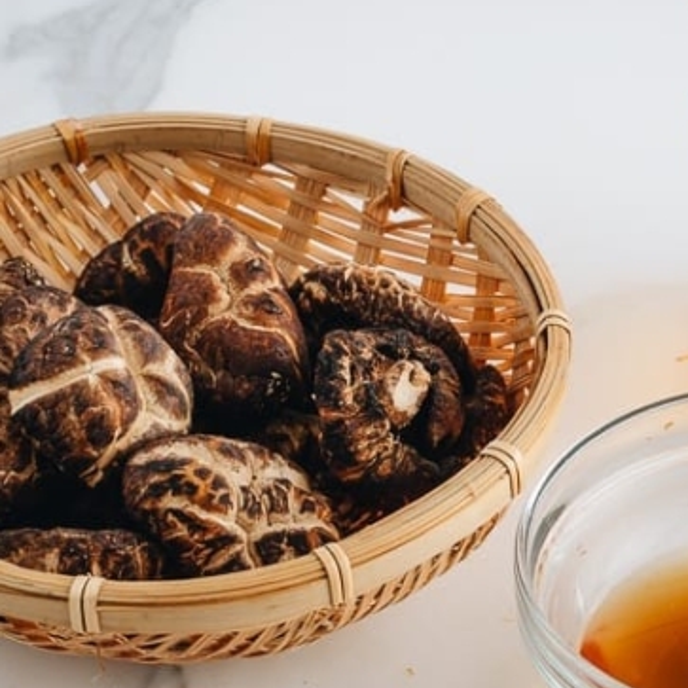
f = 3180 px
What's the biggest dimension of the cracked mushroom cap @ (224, 503) in inches?
1.8 inches

Tell me the distance from the camera to the cracked mushroom cap @ (224, 503). (Unit: inches)
25.8 inches

